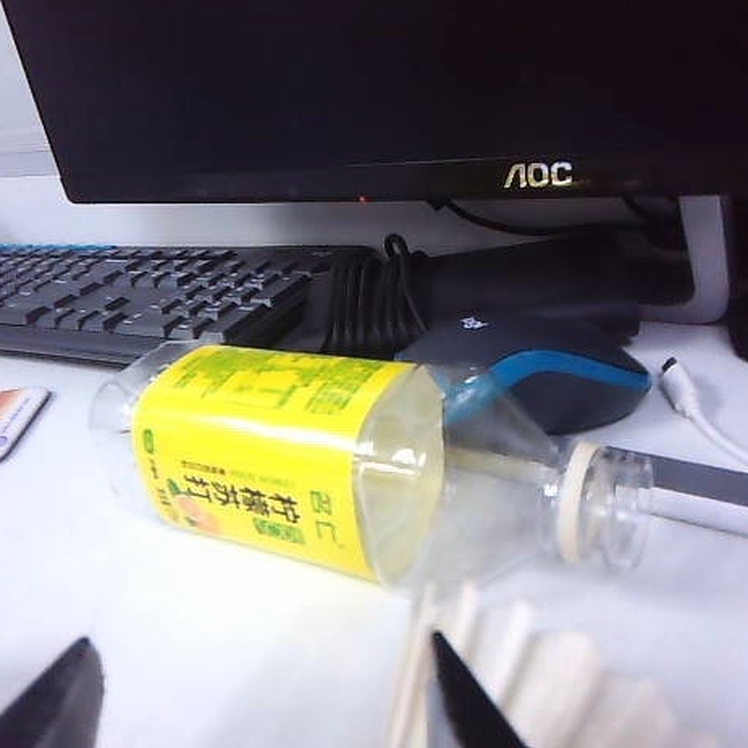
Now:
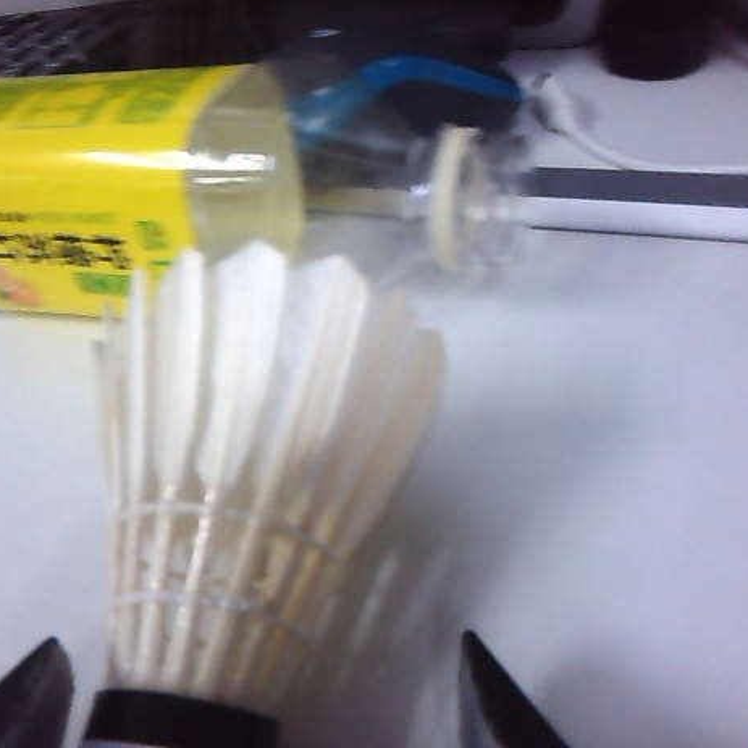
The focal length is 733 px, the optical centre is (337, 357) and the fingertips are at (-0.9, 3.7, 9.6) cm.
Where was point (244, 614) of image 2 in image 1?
out of view
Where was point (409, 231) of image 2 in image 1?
[538, 521]
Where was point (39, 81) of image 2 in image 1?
[246, 356]
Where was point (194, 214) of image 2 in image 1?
[357, 491]
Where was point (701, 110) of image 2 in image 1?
out of view
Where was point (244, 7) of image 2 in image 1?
[407, 278]
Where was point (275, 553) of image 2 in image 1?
out of view
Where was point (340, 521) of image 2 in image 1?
out of view
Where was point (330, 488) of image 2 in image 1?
out of view
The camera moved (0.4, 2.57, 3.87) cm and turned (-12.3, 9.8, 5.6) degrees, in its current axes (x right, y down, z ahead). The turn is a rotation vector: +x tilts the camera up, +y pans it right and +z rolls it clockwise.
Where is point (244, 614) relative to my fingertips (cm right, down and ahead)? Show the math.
Match in image 1: out of view, so can't triangulate
Estimated depth ≈ 9.4 cm
Right of the camera = (x − centre x) × depth / focal length = (244 − 337) × 9.4 / 733 = -1.2 cm
Down from the camera = (y − centre y) × depth / focal length = (614 − 357) × 9.4 / 733 = 3.3 cm
From the fingertips = (right, down, depth) − fingertips = (-1.2, 3.3, 9.4) − (-0.9, 3.7, 9.6) = (-0.3, -0.4, -0.2) cm
Between the fingers? yes
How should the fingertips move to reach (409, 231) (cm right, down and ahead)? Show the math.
Match in image 1: (538, 521)
Lens distortion: small
Corrected for the turn = (538, 521) rotated by (12.3, -9.8, -5.6) degrees = (412, 345)
Shift in y = 345 − 231 = 114 px
Pixels from centre = 345 − 357 = -12 px
Depth = (focal length × move down − pixels from centre × move ahead) / shift = (733 × 2.57 − (-12) × 3.87) / 114 = (1883.81 − (-46.44)) / 114 = 1930.25 / 114 = 16.9 cm
Right of the camera = (x − centre x) × depth / focal length = (409 − 337) × 16.9 / 733 = 1.7 cm
Down from the camera = (y − centre y) × depth / focal length = (231 − 357) × 16.9 / 733 = -2.9 cm
From the fingertips = (right, down, depth) − fingertips = (1.7, -2.9, 16.9) − (-0.9, 3.7, 9.6) = (2.6, -6.6, 7.3) cm
Between the fingers? no
